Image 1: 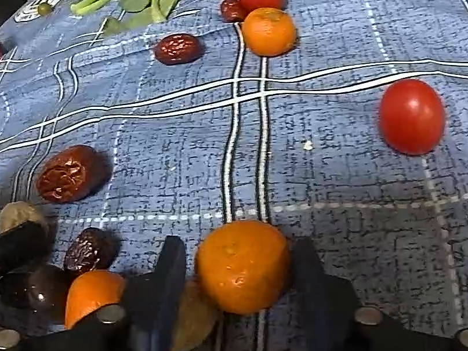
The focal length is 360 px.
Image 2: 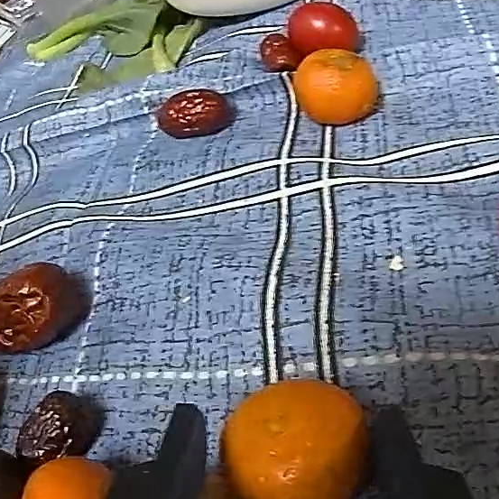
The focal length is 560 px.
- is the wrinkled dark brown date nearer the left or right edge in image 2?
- Left.
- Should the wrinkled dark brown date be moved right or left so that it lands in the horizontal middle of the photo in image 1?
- Right.
